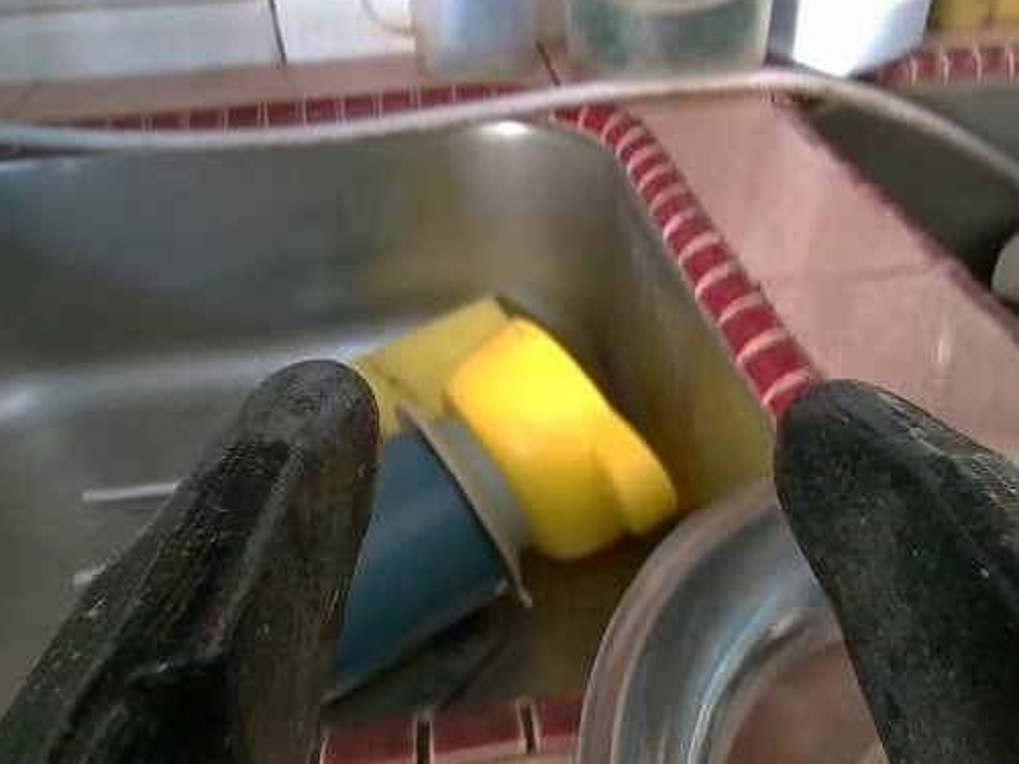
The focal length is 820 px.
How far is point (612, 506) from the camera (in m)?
0.31
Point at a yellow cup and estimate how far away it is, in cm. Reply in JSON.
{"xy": [590, 483], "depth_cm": 31.1}
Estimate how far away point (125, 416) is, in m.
0.46
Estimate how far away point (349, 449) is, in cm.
9.1
